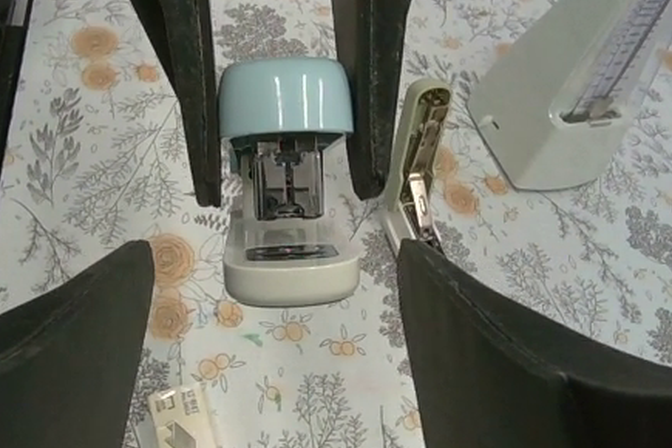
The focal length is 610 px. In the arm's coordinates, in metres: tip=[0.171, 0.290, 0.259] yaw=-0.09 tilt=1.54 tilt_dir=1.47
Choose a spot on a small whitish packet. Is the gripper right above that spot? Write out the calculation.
Small whitish packet: at (181, 414)
Spot straight below the gripper: (274, 253)
Error right in the picture ≈ -0.012 m
Error up in the picture ≈ 0.026 m (measured in the arm's xy plane; from this camera angle, the point appears below the landing spot)
Picture right, in the arm's axes = (cos(yaw), sin(yaw)) = (cos(-0.09), sin(-0.09)) = (0.996, -0.090)
Picture up, in the arm's axes = (-sin(yaw), cos(yaw)) = (0.090, 0.996)
Move = error right * picture right + error up * picture up = -0.012 * (0.996, -0.090) + 0.026 * (0.090, 0.996) = (-0.010, 0.027) m
New position = tip + move = (0.171, 0.290) + (-0.010, 0.027) = (0.161, 0.317) m
Length of the move = sqrt((-0.010)^2 + 0.027^2) = 0.029 m
Lined up (within 0.02 m)? 0.029 >= 0.02, so no
